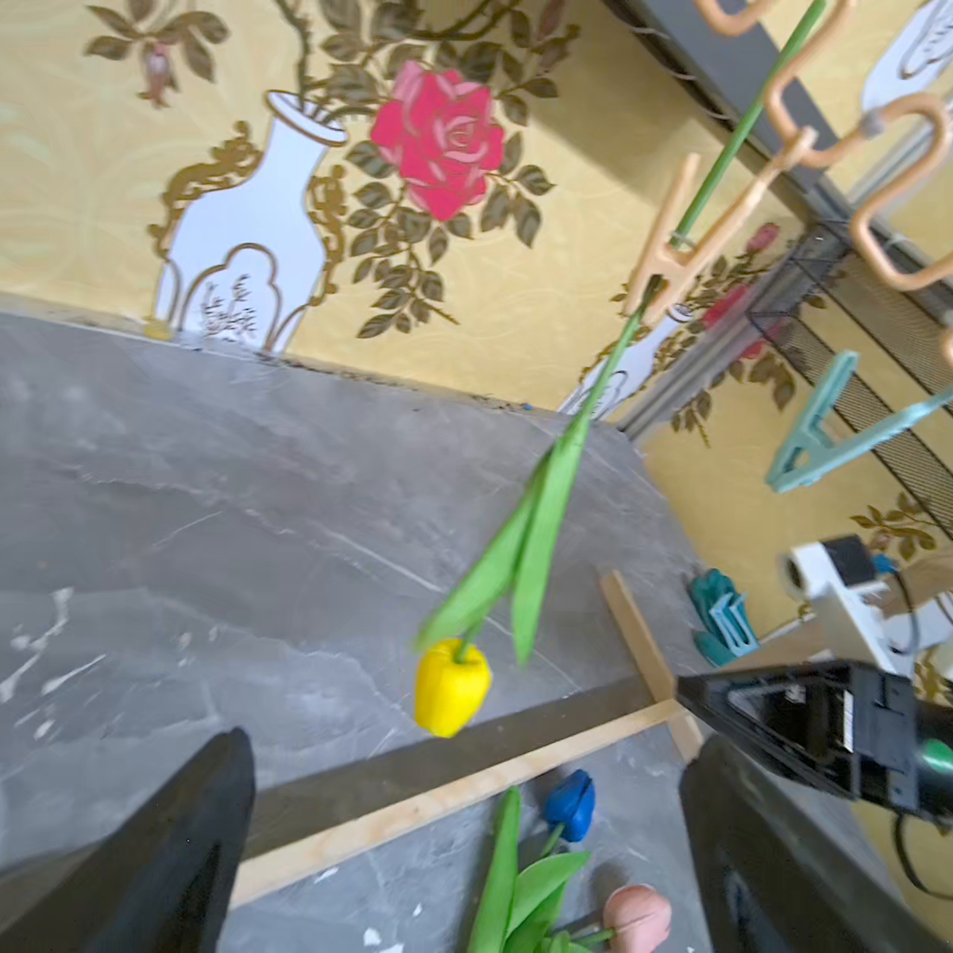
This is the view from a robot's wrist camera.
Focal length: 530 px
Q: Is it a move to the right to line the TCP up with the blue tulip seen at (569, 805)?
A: yes
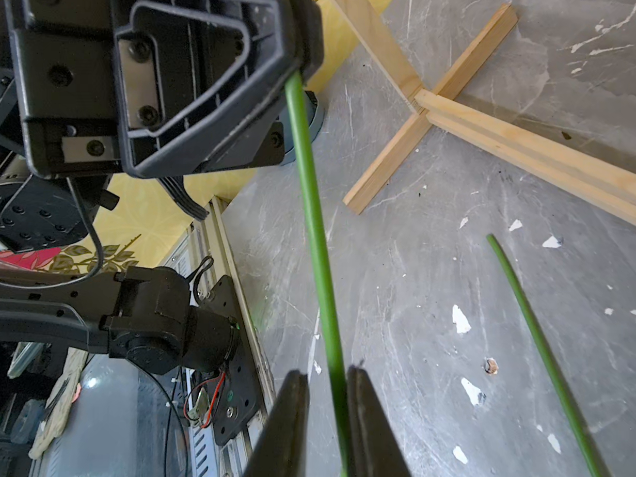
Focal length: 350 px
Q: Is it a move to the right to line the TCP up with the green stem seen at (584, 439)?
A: yes
